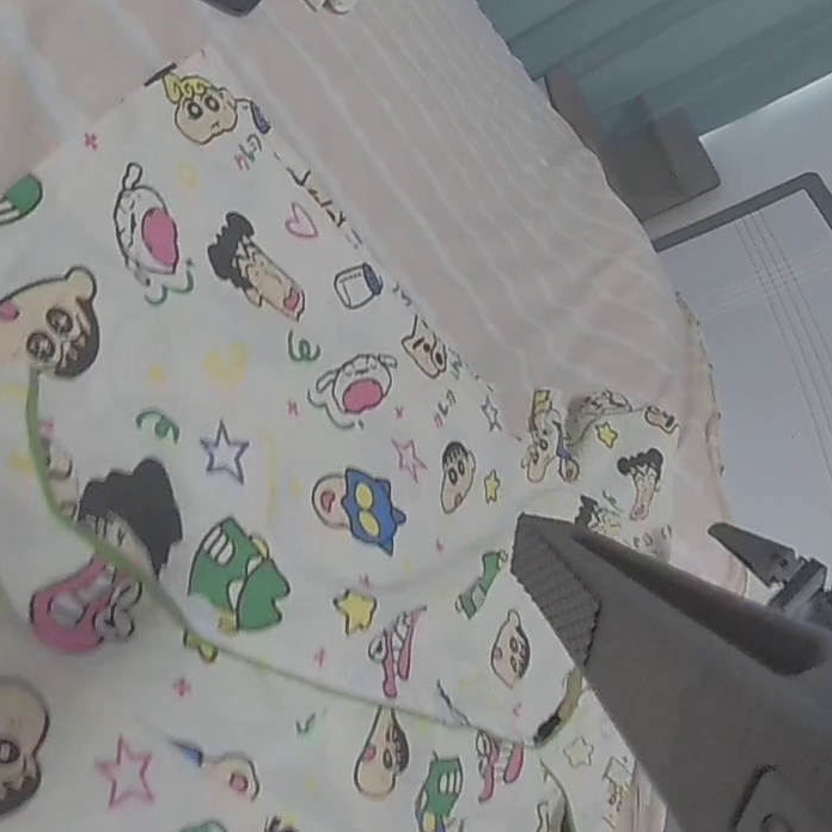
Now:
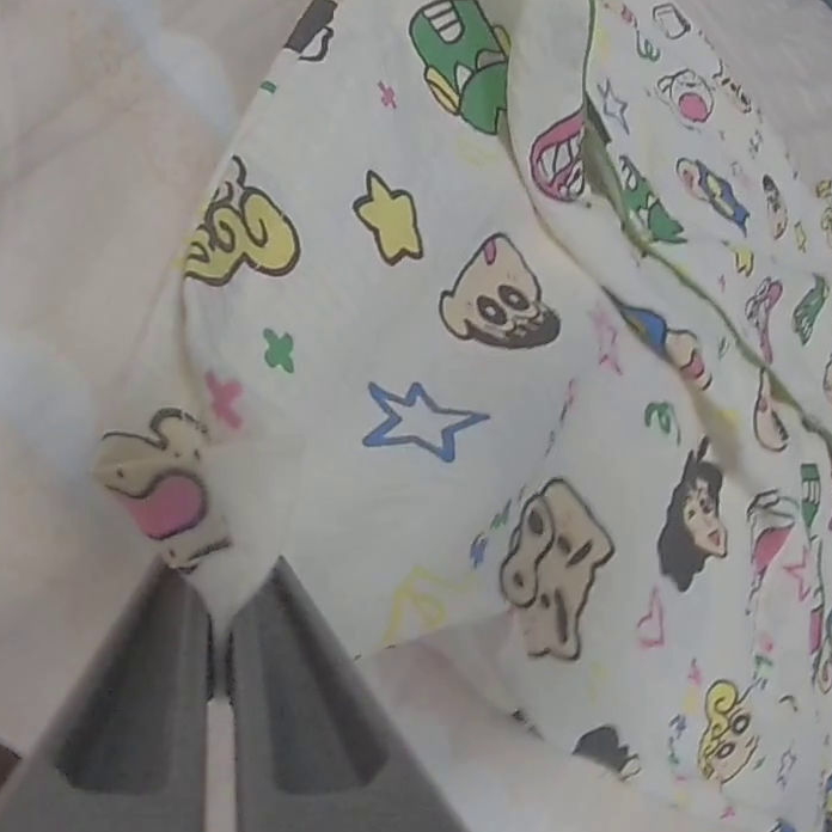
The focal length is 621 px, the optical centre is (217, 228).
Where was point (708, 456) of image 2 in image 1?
[282, 827]
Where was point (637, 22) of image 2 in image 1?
[305, 306]
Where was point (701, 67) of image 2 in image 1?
[384, 338]
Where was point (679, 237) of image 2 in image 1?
[276, 611]
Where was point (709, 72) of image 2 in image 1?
[396, 339]
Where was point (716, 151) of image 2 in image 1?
[383, 440]
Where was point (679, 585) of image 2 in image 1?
out of view
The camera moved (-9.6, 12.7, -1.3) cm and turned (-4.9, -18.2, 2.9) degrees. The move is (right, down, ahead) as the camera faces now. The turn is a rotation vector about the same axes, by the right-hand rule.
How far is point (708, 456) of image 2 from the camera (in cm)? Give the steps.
Match in image 1: (282, 827)
Lens distortion: too large to triangulate
Depth: about 18.9 cm
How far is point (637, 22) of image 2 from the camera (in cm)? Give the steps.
Match in image 1: (305, 306)
Lens distortion: too large to triangulate
Depth: about 30.0 cm
